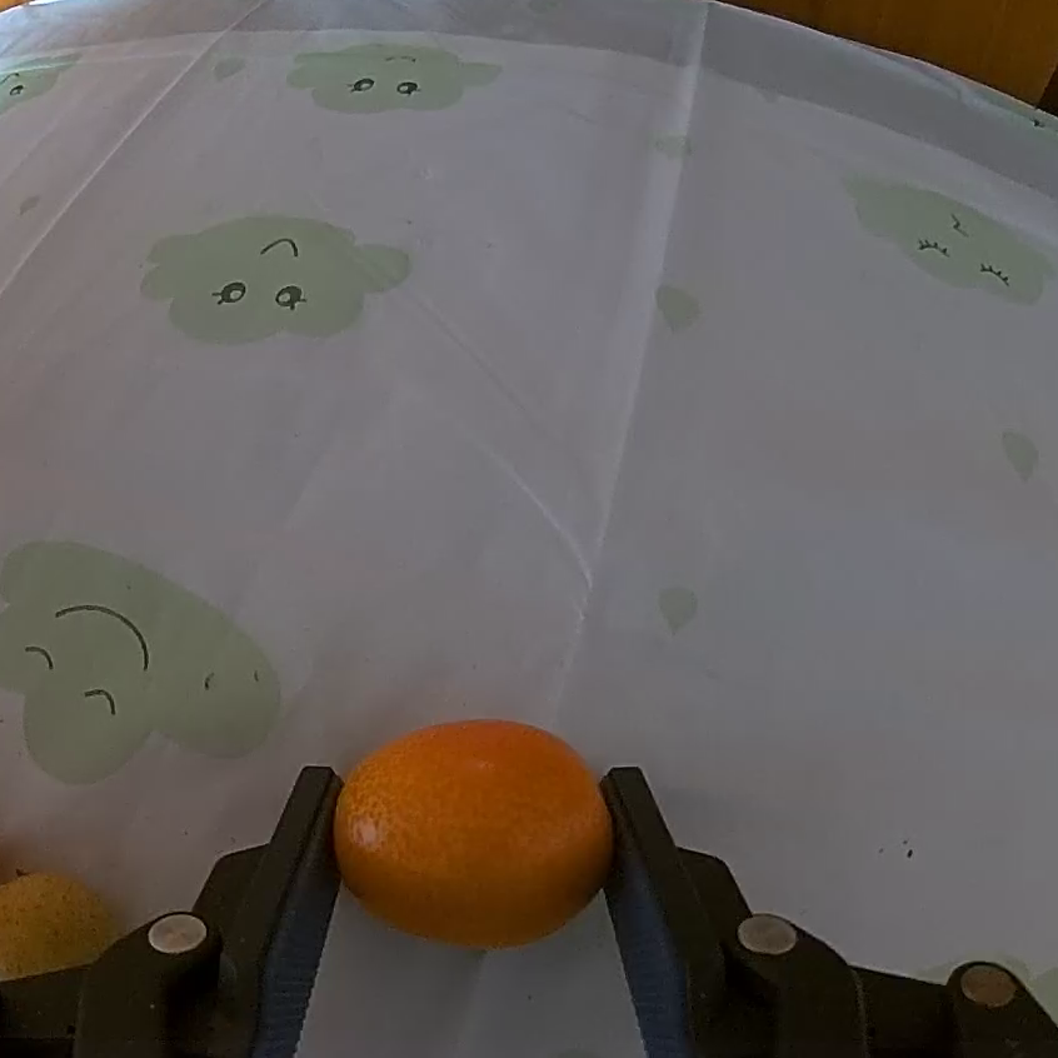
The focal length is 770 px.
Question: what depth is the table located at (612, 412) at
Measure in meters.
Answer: 0.152 meters

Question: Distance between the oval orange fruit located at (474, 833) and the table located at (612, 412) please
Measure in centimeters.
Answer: 9.2 centimeters

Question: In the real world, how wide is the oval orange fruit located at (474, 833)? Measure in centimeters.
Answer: 3.8 centimeters

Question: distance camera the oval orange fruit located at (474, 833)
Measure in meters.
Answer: 0.095 meters

